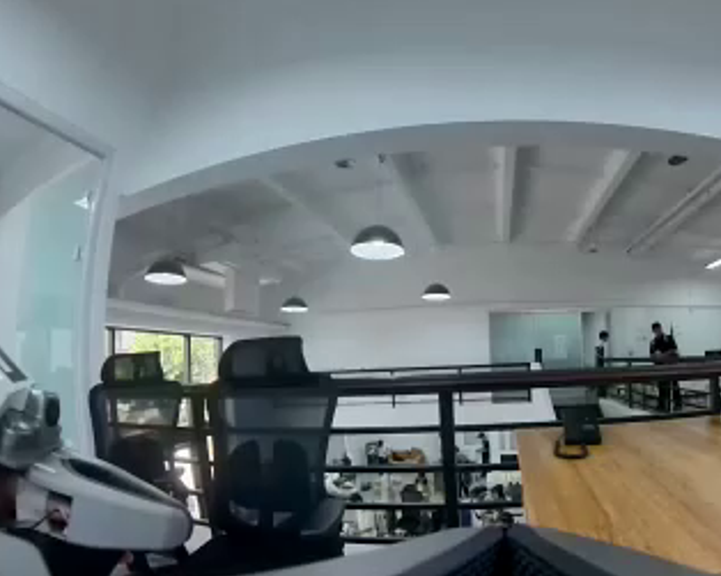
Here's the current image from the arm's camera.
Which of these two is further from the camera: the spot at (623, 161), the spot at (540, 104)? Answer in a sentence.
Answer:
The spot at (623, 161) is farther.
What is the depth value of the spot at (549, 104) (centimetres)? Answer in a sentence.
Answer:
It's about 145 centimeters away.
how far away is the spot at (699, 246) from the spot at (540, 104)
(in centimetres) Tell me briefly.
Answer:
~533 centimeters
